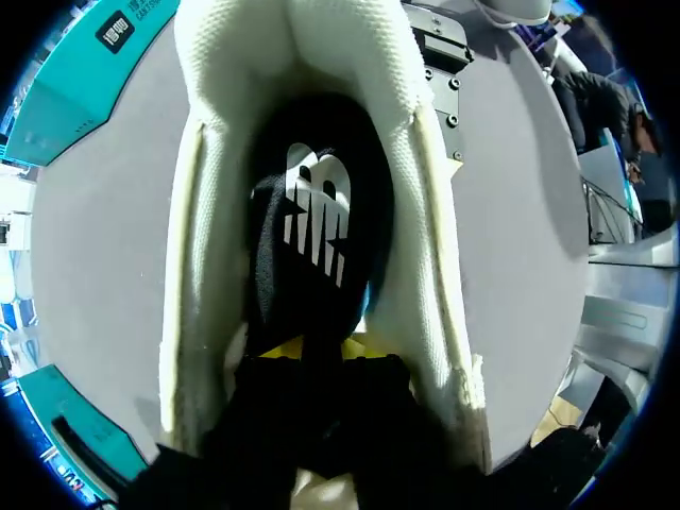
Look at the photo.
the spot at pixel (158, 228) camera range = 12.9cm.
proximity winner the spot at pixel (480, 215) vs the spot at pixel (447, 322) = The spot at pixel (447, 322).
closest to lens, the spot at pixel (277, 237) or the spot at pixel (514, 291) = The spot at pixel (277, 237).
